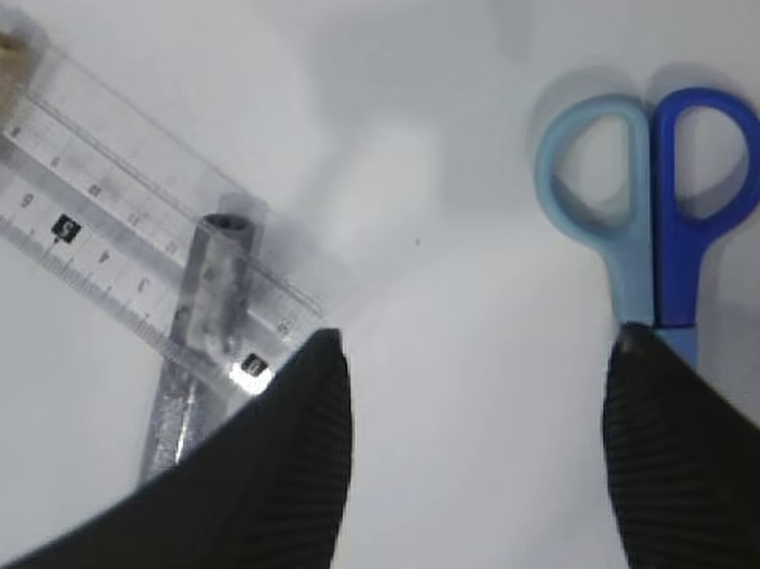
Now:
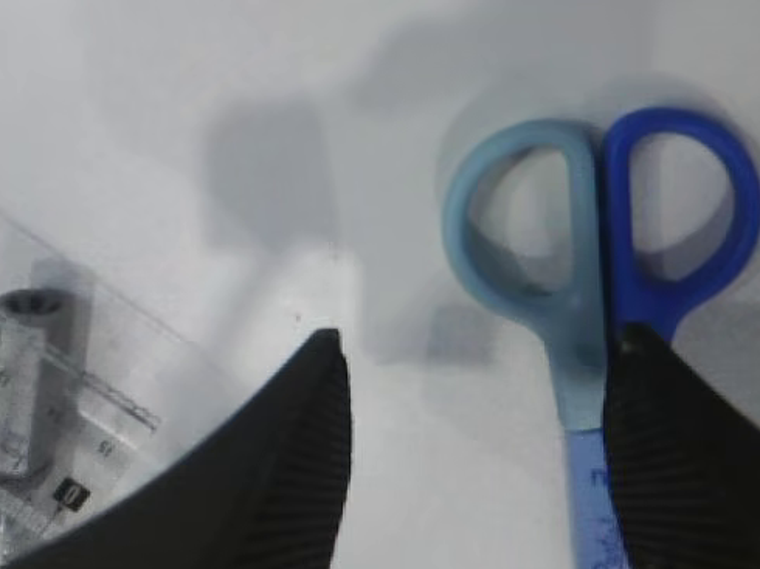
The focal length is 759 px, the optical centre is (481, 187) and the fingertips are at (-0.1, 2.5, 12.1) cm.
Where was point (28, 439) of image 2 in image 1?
[224, 323]
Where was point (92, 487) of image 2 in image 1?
[269, 361]
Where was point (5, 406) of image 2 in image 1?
[209, 298]
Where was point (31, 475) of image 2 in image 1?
[224, 350]
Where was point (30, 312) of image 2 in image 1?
[225, 228]
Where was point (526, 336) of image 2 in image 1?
[592, 258]
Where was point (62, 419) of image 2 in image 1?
[251, 307]
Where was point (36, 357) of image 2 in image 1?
[232, 260]
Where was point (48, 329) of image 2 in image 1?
[241, 241]
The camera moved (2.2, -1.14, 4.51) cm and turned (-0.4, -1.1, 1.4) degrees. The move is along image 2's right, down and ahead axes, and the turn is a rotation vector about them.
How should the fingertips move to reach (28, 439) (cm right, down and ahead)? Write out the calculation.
In image 1: (224, 323)
Lens distortion: small
With the camera's turn undone = (224, 323) rotated by (0.4, 1.1, -1.4) degrees = (244, 323)
Shift in x = 244 - 28 = 216 px
Pixels from centre = 244 - 481 = -237 px
Depth = (focal length * move right - pixels from centre * move ahead) / shift = (759 * 2.2 - (-237) * 4.51) / 216 = (1669.8 - (-1068.87)) / 216 = 2738.67 / 216 = 12.7 cm
Right of the camera = (x - centre x) * depth / focal length = (28 - 481) * 12.7 / 759 = -7.6 cm
Down from the camera = (y - centre y) * depth / focal length = (439 - 187) * 12.7 / 759 = 4.2 cm
Offset = (right, down, depth) - fingertips = (-7.6, 4.2, 12.7) - (-0.1, 2.5, 12.1) = (-7.5, 1.7, 0.6) cm
Would closing now pinch that exact spot? no
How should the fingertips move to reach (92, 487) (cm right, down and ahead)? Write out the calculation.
In image 1: (269, 361)
Lens distortion: small
With the camera's turn undone = (269, 361) rotated by (0.4, 1.1, -1.4) degrees = (289, 359)
Shift in x = 289 - 92 = 197 px
Pixels from centre = 289 - 481 = -192 px
Depth = (focal length * move right - pixels from centre * move ahead) / shift = (759 * 2.2 - (-192) * 4.51) / 197 = (1669.8 - (-865.92)) / 197 = 2535.72 / 197 = 12.9 cm
Right of the camera = (x - centre x) * depth / focal length = (92 - 481) * 12.9 / 759 = -6.6 cm
Down from the camera = (y - centre y) * depth / focal length = (487 - 187) * 12.9 / 759 = 5.1 cm
Offset = (right, down, depth) - fingertips = (-6.6, 5.1, 12.9) - (-0.1, 2.5, 12.1) = (-6.5, 2.6, 0.8) cm
Would closing now pinch that exact spot? no
